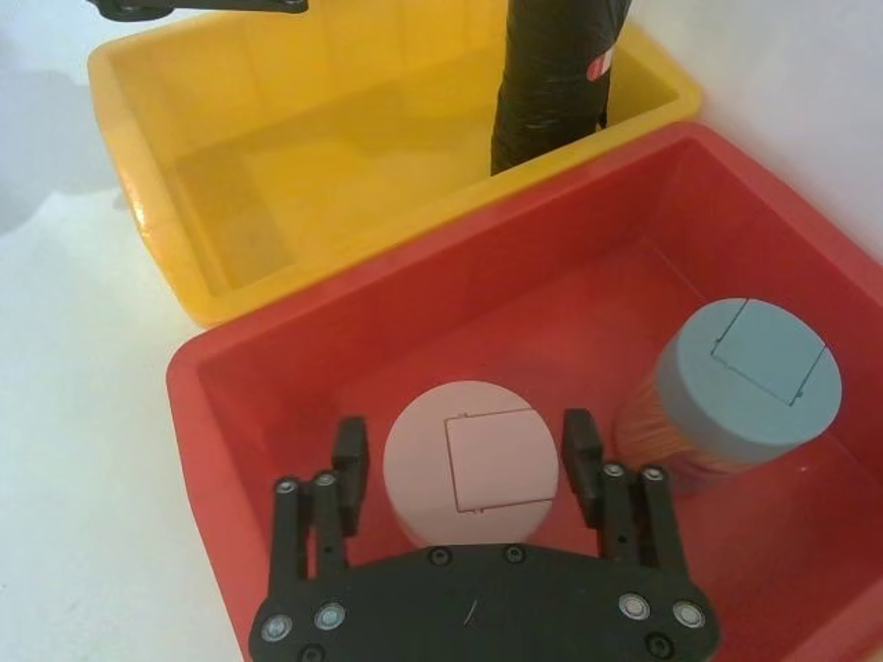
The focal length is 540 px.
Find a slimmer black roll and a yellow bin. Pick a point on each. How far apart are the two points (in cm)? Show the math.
Slimmer black roll: at (559, 40), depth ≈ 20.2 cm
Yellow bin: at (286, 145), depth ≈ 31.9 cm
Offset across the image ≈ 13.7 cm
Depth offset = 31.9 - 20.2 = 11.7 cm
Distance = sqrt(offset across the image^2 + depth offset^2) = sqrt(13.7^2 + 11.7^2) = 18.0 cm
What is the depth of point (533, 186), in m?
0.217
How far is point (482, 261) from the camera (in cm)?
22.4
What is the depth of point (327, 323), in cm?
20.2
